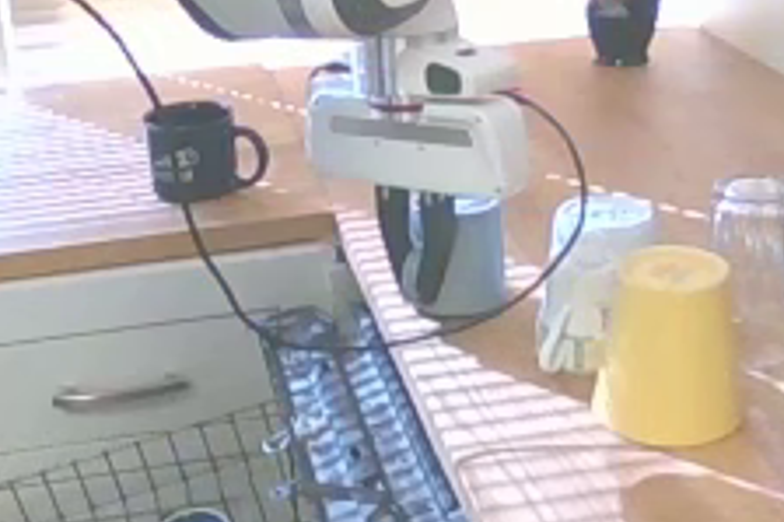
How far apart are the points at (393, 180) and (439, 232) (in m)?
0.06
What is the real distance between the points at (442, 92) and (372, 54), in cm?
6.4
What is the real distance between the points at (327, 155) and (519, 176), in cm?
17.7
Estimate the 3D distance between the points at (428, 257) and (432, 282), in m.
0.03
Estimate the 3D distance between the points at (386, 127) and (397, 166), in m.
0.03
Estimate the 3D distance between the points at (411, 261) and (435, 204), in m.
0.06
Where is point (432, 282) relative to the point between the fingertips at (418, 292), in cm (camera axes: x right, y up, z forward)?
1.1, 0.9, -0.9
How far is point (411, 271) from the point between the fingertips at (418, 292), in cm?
2.0
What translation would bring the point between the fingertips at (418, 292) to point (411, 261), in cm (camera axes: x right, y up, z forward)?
-0.6, 2.6, -0.9
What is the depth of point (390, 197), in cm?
110.4
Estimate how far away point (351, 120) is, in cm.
110.3
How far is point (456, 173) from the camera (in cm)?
104.4
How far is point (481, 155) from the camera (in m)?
1.02
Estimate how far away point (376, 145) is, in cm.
109.0
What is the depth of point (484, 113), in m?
1.01
